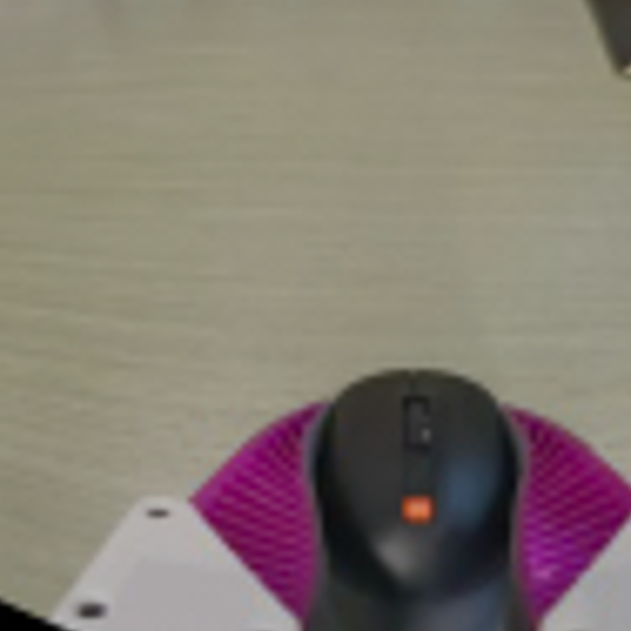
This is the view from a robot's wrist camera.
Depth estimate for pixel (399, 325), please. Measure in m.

Somewhere near 0.228 meters.

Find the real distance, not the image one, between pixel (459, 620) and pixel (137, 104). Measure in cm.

My estimate is 29.2 centimeters.

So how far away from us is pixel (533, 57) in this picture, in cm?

Estimated at 29.0 centimeters.

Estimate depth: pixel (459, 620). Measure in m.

Somewhere near 0.115 meters.

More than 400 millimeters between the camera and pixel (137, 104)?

no

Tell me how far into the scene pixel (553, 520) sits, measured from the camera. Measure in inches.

3.9 inches.

